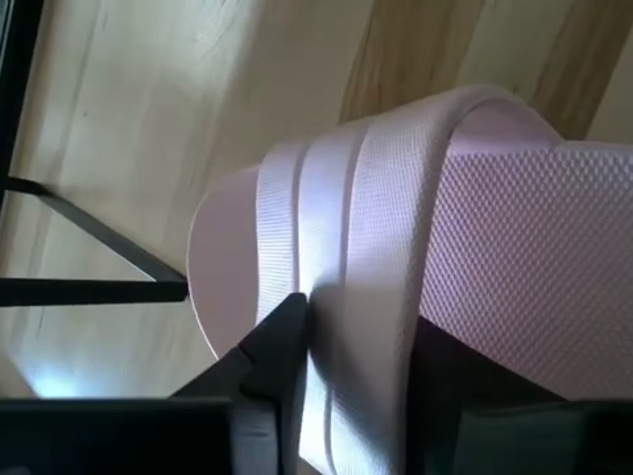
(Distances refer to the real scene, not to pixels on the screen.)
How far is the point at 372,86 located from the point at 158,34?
6.11 inches

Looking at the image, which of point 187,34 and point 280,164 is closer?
point 280,164

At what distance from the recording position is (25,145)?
1.133 feet

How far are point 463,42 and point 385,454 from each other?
13.4 cm

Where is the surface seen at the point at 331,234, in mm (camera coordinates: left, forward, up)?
(-3, 93, 1)

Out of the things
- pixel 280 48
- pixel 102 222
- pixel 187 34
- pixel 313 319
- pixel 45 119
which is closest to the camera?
pixel 313 319

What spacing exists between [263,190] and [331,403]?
2.25 inches

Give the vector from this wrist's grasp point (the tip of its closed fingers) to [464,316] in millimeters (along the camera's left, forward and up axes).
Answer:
(-39, 24, -4)

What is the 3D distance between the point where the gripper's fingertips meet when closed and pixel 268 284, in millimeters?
23

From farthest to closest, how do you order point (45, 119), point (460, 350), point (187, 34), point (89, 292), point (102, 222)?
1. point (45, 119)
2. point (102, 222)
3. point (187, 34)
4. point (89, 292)
5. point (460, 350)

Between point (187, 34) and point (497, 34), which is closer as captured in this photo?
point (497, 34)

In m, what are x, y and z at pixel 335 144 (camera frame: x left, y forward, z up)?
(-0.004, 0.100, 0.022)

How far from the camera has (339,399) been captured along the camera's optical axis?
91mm

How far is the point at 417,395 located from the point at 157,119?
22.7cm

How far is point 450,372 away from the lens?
0.066 meters

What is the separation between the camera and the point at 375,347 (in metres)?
0.083

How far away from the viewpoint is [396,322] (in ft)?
0.262

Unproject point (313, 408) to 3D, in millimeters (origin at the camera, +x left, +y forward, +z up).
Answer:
(1, 98, -39)

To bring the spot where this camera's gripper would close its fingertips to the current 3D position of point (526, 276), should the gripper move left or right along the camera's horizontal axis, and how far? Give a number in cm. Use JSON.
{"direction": "right", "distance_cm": 5.4}

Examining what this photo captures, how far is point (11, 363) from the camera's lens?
1.091 feet

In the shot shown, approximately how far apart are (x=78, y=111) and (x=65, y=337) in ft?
0.523

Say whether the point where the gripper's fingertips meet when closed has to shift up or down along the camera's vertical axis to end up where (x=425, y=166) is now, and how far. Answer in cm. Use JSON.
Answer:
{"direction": "up", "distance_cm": 3.3}

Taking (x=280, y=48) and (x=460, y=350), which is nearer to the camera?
(x=460, y=350)

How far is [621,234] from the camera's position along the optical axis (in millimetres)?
114

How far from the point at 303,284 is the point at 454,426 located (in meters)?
0.050

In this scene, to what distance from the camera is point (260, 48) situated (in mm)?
204

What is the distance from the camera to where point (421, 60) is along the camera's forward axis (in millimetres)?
158
